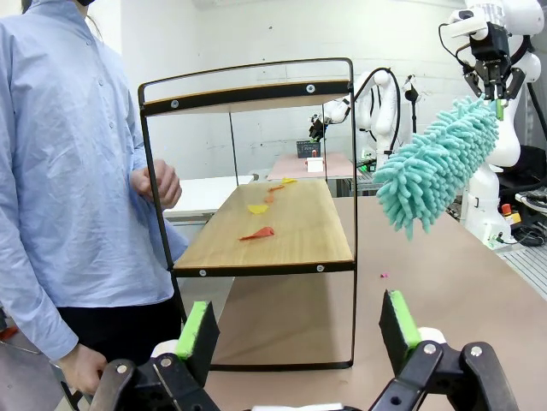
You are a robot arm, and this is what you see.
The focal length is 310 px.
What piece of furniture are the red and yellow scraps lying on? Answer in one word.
Shelf
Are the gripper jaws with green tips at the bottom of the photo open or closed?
The green-tipped jaws are open, with a wide gap between them.
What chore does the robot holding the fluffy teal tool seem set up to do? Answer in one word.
Dusting
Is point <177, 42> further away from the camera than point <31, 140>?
yes
